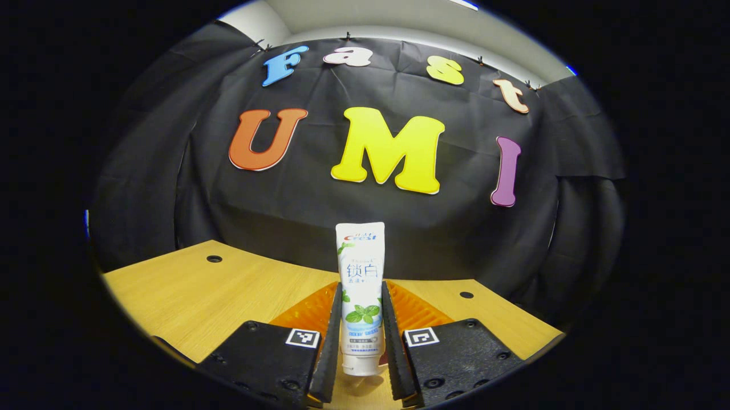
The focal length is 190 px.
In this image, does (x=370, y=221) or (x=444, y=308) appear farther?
(x=370, y=221)

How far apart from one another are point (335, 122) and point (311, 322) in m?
0.600

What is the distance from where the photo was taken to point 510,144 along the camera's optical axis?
1.756ft

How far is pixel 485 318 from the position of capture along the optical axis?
29.9cm

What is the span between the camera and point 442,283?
1.739 feet

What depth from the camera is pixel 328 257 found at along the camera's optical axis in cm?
53.7

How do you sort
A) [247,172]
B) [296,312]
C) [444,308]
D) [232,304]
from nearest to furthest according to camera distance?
[296,312] → [232,304] → [444,308] → [247,172]

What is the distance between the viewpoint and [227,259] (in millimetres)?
421

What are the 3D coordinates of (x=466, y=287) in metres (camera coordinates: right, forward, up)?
(0.357, 0.498, -0.308)

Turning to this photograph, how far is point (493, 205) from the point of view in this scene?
0.547 meters

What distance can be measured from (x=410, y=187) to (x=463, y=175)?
0.667 feet

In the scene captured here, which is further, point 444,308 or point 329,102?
point 329,102

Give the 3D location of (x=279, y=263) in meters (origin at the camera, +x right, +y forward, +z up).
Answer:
(-0.264, 0.517, -0.200)

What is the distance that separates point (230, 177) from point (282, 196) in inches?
8.87

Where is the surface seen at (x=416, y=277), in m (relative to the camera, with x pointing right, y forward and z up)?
(0.181, 0.551, -0.261)

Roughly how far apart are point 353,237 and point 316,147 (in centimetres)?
48.3

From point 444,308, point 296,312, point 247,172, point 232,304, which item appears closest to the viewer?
point 296,312

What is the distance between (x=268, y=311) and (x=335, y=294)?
28.6cm

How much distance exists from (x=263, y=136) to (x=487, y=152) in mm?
816

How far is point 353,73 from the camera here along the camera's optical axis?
1.712ft

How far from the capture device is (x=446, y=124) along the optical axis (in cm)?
53.6

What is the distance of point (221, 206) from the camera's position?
503 millimetres
